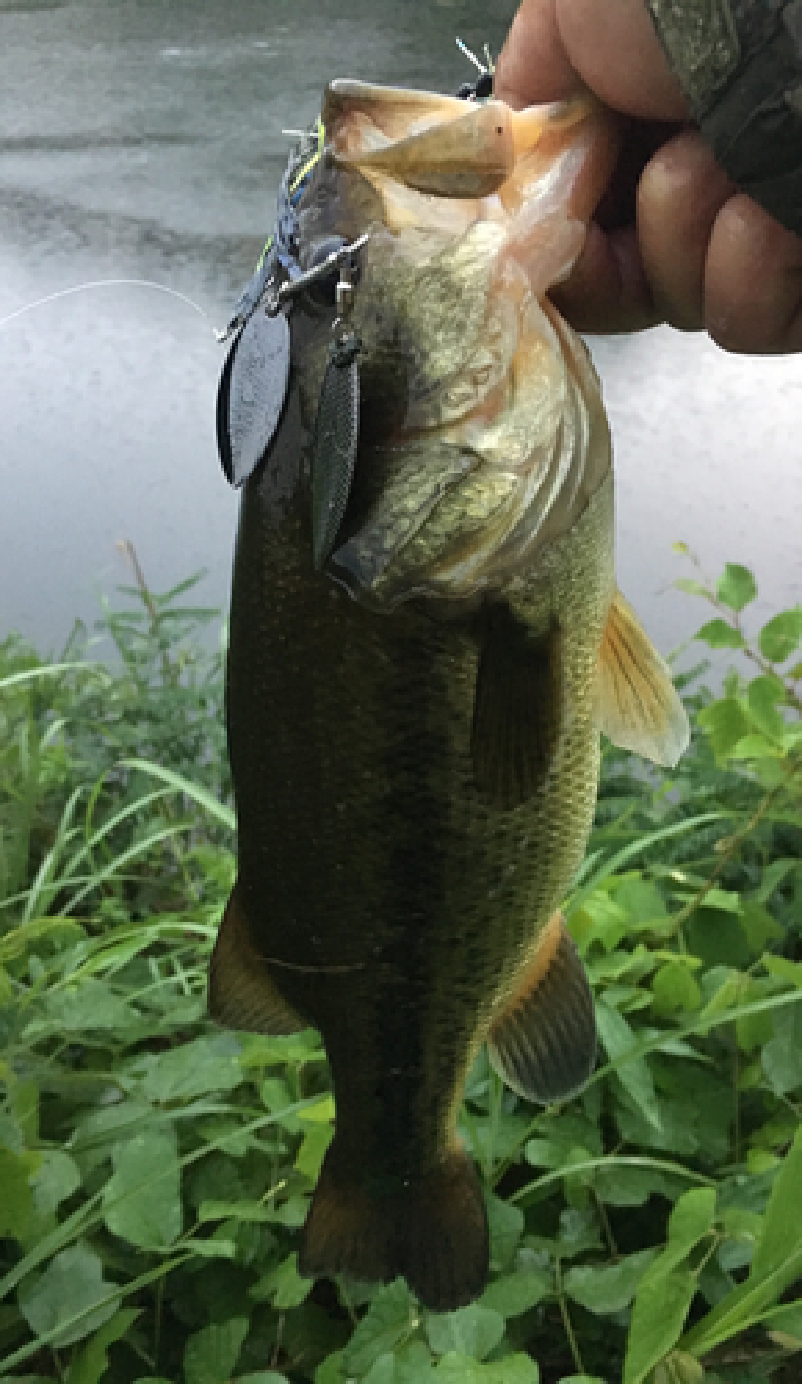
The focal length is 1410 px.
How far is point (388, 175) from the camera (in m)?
0.32
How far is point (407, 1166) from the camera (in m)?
0.42
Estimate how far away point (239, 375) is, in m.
0.34
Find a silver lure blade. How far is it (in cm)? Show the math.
Pixel: (333, 455)
Endpoints: (319, 568), (355, 352)
Span in the image = √((355 − 319)² + (568 − 352)²) = 219 px
Actual span ≈ 5.0 cm
Distance from the camera = focal length × actual span / span in the image = 1410 × 5.0 / 219 = 32.2 cm
